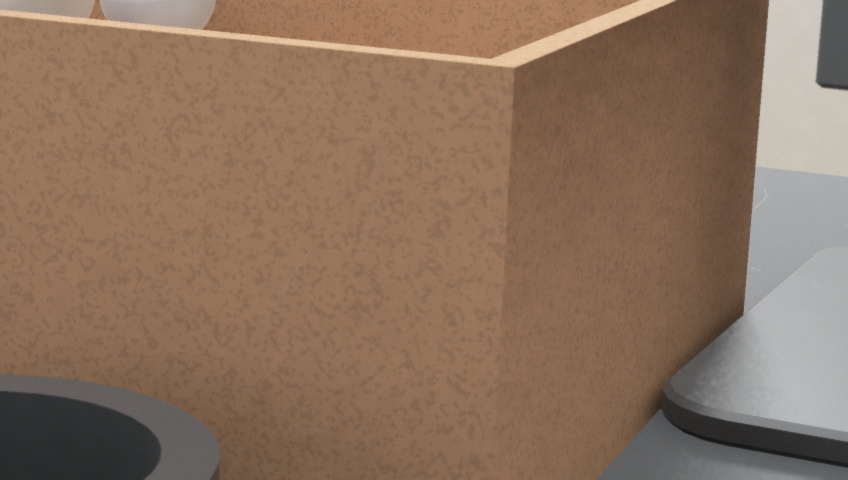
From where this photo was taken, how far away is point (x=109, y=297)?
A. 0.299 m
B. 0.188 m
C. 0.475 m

C

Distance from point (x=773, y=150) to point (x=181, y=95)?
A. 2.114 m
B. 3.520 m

B

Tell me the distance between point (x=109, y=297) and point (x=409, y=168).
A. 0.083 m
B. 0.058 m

A

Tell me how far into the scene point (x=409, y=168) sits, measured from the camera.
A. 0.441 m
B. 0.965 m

A

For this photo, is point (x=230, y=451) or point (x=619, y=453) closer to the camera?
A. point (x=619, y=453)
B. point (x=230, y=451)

B

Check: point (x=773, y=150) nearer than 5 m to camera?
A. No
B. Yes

B

